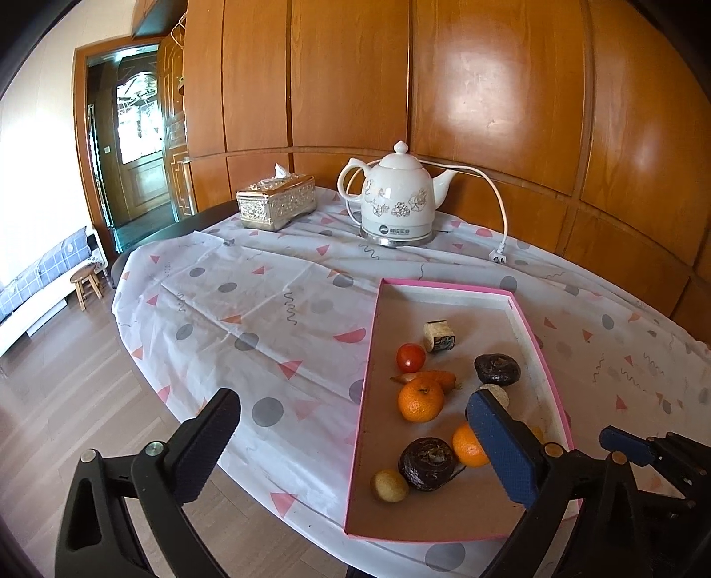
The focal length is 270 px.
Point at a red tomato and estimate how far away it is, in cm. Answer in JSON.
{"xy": [410, 357], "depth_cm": 25.9}
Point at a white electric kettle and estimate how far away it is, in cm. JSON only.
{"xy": [397, 202], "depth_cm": 45.9}
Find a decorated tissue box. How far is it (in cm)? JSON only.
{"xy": [277, 203], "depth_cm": 55.6}
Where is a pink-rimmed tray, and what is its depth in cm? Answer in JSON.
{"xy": [367, 383], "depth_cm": 23.2}
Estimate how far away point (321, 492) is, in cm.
18.4
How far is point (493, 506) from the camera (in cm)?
15.3
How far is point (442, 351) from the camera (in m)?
0.291
